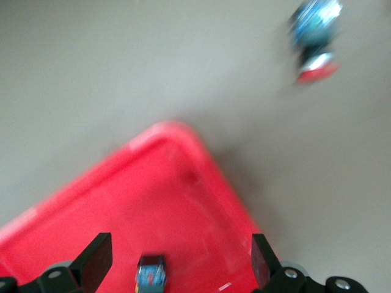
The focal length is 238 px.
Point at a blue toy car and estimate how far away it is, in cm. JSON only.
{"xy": [150, 274], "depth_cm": 29.6}
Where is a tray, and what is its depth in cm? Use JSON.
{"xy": [122, 201], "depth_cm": 30.5}
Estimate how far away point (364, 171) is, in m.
0.31
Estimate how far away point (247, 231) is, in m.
0.31
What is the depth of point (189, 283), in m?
0.34
